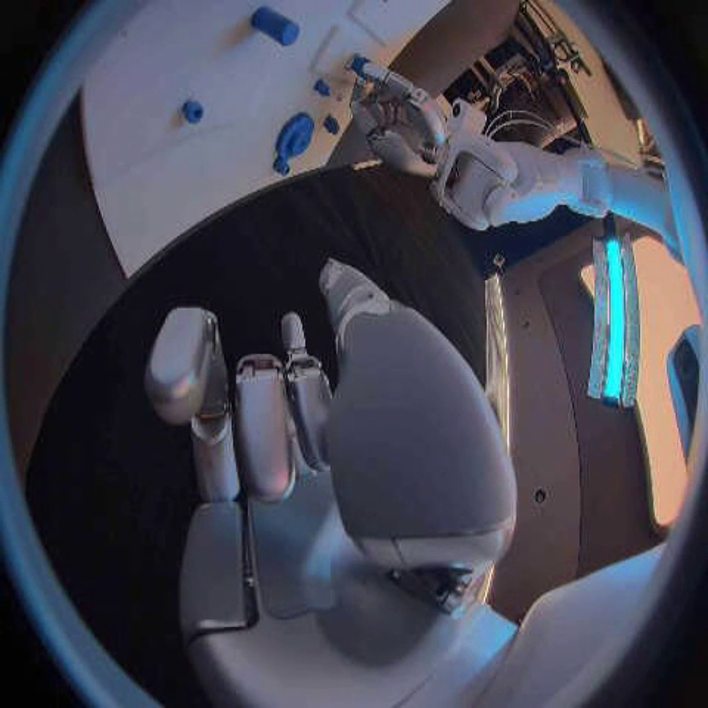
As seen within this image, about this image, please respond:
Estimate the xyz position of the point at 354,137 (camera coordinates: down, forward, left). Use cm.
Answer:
(-37.1, 33.0, -1.2)

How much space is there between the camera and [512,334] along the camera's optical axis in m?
1.503

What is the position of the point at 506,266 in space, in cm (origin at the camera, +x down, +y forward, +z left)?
(-92.1, 203.3, -208.1)

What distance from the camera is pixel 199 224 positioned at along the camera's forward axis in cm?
18.9

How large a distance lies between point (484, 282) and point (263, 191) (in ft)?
9.217

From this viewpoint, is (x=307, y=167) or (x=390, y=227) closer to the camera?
(x=307, y=167)

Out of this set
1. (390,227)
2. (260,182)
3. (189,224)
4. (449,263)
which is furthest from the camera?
(449,263)

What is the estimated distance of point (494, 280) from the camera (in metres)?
2.086

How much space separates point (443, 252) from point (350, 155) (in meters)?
1.404

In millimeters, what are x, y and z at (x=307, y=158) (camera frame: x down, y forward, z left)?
(-272, 277, 72)

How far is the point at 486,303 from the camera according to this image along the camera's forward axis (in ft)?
6.586

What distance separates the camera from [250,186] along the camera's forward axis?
0.221m

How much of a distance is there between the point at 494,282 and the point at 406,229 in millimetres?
1707

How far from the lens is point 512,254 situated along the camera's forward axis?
1.927m

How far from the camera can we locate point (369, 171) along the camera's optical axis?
113.0cm

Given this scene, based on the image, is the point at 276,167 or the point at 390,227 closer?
the point at 276,167

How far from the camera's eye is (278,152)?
0.677ft

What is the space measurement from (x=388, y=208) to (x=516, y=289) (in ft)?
5.701

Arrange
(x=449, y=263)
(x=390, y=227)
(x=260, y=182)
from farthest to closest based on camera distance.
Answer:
(x=449, y=263)
(x=390, y=227)
(x=260, y=182)

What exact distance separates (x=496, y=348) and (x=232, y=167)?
208.3 centimetres

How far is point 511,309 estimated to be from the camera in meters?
1.658

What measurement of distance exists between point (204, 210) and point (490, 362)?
6.647 feet

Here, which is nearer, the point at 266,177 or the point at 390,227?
the point at 266,177
